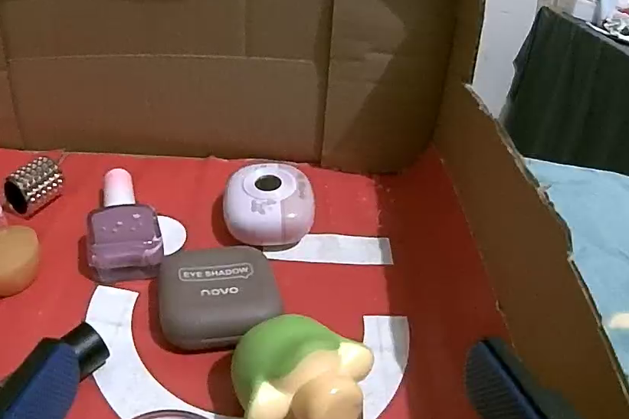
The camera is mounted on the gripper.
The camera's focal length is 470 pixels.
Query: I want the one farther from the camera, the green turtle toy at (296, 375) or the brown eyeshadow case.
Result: The brown eyeshadow case is further.
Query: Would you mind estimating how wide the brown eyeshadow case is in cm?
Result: Close to 4.7 centimetres.
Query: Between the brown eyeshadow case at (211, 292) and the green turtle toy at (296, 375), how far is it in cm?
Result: Best guess: 5.8 centimetres.
